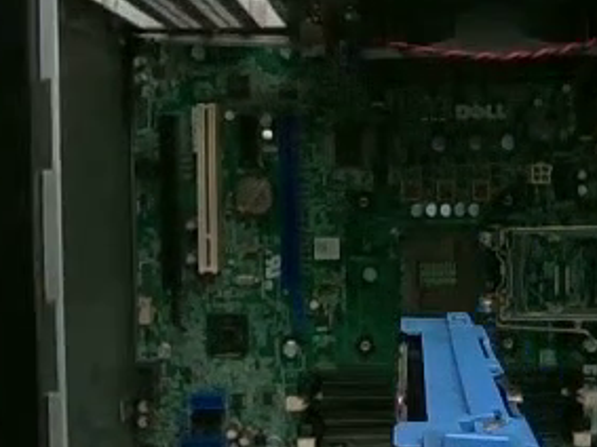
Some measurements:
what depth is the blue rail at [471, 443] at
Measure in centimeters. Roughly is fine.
14
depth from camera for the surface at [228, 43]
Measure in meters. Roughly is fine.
0.43
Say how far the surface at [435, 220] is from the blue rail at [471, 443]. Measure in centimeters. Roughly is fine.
30
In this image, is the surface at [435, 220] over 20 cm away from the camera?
yes
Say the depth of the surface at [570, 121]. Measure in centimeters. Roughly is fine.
42
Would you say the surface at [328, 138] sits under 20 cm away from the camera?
no
